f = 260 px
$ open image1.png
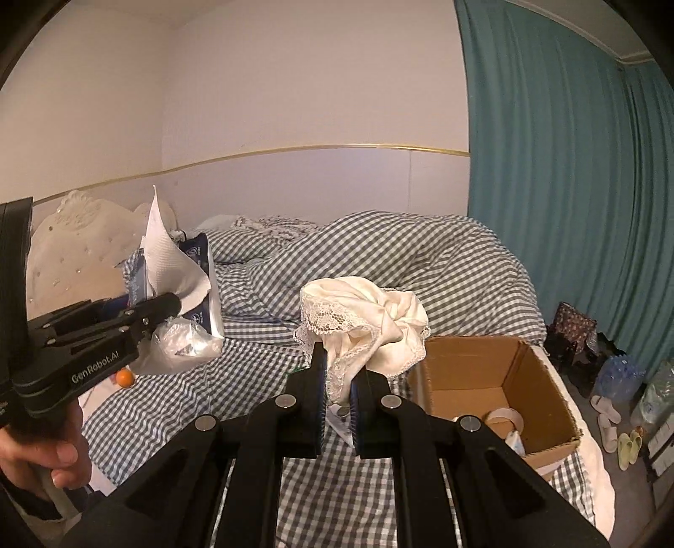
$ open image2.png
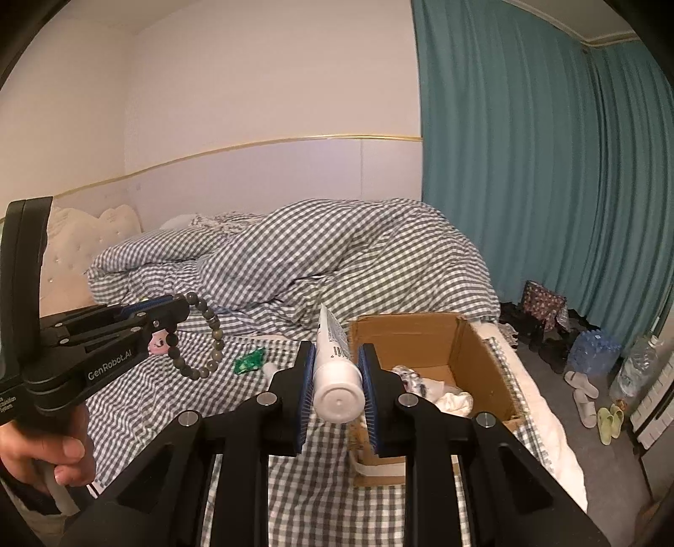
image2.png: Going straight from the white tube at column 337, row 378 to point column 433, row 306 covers 55 cm.
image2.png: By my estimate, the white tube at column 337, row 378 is 9 cm from the camera.
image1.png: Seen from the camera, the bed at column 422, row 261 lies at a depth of 61 cm.
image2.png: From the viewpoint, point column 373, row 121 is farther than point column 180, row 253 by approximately 44 cm.
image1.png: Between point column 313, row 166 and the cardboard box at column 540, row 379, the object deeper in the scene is point column 313, row 166.
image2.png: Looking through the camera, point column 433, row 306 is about 59 cm away.
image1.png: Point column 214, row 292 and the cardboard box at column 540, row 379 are 49 cm apart.
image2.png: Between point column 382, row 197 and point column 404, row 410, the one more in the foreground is point column 404, row 410.
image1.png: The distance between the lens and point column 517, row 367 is 41 cm.
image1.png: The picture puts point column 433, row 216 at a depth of 70 cm.
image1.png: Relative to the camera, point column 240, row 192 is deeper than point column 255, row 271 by 81 cm.
